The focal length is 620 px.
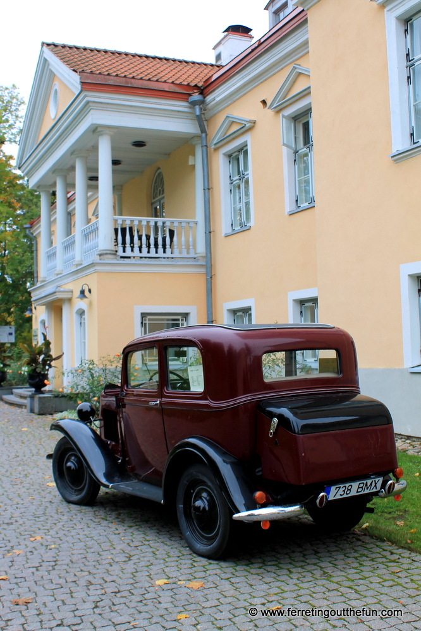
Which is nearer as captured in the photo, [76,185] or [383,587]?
[383,587]

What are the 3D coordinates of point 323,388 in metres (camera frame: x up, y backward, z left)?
(-0.56, -4.73, -0.86)

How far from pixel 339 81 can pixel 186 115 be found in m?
5.88

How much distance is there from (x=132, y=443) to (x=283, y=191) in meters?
7.26

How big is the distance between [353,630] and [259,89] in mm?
11006

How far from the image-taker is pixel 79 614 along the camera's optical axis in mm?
3551

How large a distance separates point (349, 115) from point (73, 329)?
926 centimetres

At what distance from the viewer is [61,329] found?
1878 cm

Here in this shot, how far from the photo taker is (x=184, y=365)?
495cm

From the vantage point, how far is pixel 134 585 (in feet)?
13.0

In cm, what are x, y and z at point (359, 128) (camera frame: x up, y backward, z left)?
(261, -866, -207)

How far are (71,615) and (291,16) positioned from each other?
34.4 ft

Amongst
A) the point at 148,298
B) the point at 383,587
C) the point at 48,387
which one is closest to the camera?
the point at 383,587

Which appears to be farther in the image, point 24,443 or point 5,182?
point 5,182

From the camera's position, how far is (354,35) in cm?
872

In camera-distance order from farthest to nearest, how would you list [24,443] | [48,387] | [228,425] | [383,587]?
[48,387] → [24,443] → [228,425] → [383,587]

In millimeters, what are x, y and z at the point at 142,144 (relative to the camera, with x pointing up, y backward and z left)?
(4224, -15359, 1679)

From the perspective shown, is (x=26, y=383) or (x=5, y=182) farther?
(x=5, y=182)

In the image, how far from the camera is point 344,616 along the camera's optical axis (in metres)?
3.38

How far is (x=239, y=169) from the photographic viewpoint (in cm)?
1339

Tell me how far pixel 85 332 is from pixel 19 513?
9632 millimetres

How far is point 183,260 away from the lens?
1430 centimetres

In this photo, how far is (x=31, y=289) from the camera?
20.1 meters
